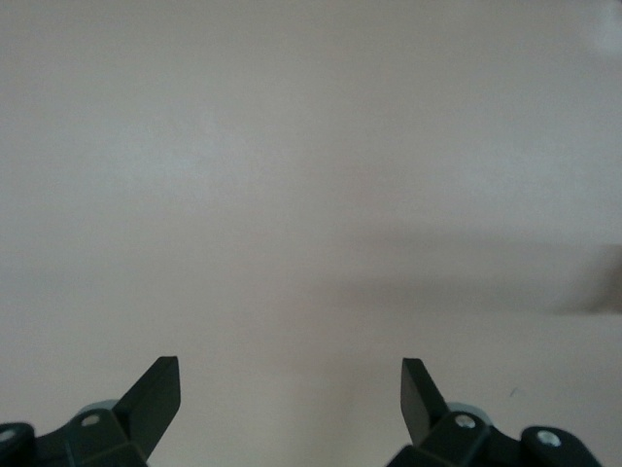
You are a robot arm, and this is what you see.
The depth of pixel (405, 354) is 25.3 in.
The straight-line distance between pixel (372, 239) and pixel (112, 436) is 21.5 in.
Pixel (112, 436) is at a depth of 3.9 in.
The segment joining pixel (405, 354) and pixel (194, 270) has a length of 15.1 in.
Looking through the camera, pixel (189, 205) is about 24.0 in away.
From pixel (189, 205) to pixel (139, 88) it is 7.8 in.
